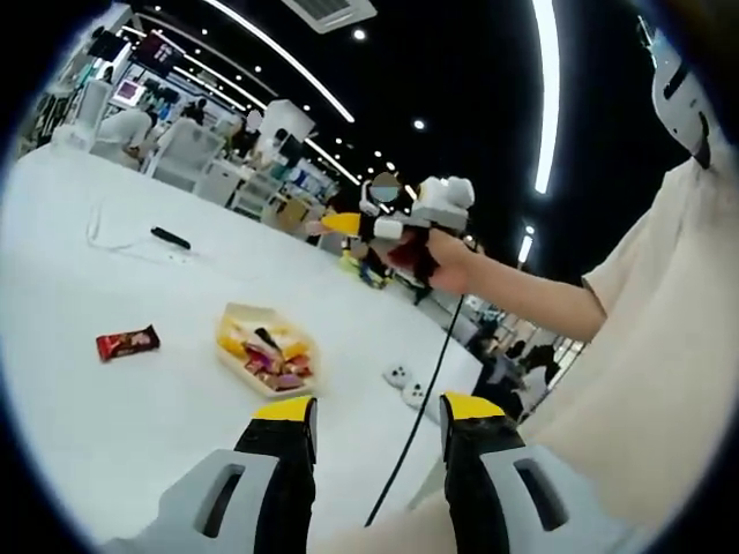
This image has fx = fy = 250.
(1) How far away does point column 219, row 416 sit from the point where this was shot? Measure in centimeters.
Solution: About 21.9 cm.
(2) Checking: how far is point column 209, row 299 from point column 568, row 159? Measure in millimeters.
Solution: About 3077 mm.
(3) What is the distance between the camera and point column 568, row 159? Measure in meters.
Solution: About 1.756 m.
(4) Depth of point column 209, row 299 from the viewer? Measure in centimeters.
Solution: About 39.2 cm.
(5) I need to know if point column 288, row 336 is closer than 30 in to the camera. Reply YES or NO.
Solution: YES.
